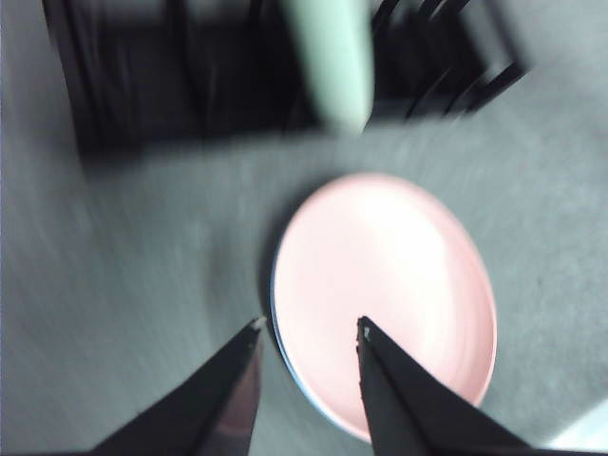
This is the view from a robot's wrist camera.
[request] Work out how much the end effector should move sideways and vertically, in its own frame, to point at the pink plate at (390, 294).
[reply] Right 6.8 cm, then down 11.3 cm.
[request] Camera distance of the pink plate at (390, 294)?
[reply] 37.4 cm.
